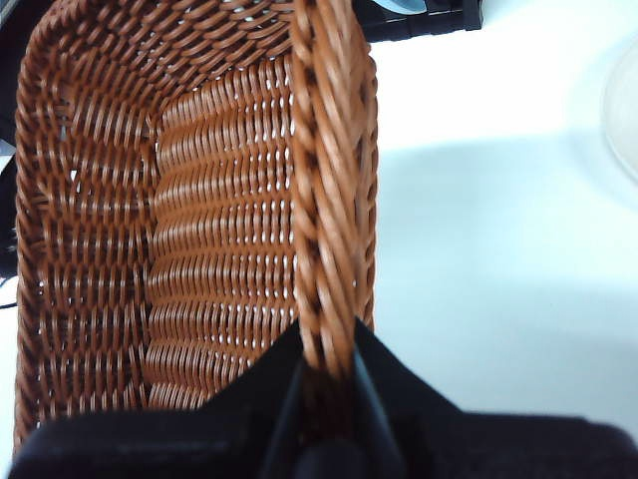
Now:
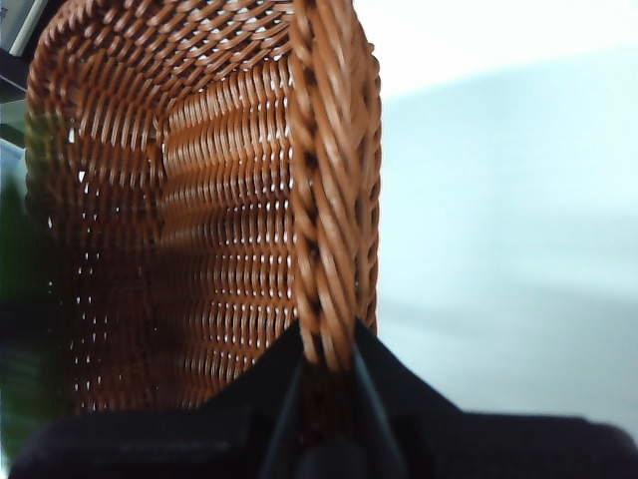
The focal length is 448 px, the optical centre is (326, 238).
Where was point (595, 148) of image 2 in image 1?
[393, 183]
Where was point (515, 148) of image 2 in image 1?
hidden
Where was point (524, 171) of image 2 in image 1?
hidden
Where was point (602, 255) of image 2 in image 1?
[390, 247]
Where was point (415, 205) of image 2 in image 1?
hidden
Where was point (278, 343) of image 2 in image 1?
on the gripper
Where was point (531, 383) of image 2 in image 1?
hidden
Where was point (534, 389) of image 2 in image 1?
hidden
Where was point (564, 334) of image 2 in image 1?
hidden
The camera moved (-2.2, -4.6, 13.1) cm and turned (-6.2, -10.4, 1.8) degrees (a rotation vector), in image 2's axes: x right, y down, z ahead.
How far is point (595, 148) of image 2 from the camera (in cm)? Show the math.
Match in image 1: (393, 183)
Lens distortion: small
Corrected for the turn = (393, 183) rotated by (6.2, 10.4, -1.8) degrees = (479, 126)
Disparity in x = 479 - 595 = -116 px
Pixels from centre = 479 - 326 = 153 px
Depth = (focal length × move right - pixels from centre × move ahead) / disparity = (448 × (-2.2) - 153 × 13.1) / (-116) = (-985.6 - 2004.3) / (-116) = -2989.9 / (-116) = 25.8 cm
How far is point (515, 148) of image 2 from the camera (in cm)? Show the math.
Match in image 1: hidden, so can't triangulate
Estimated depth ≈ 29.1 cm
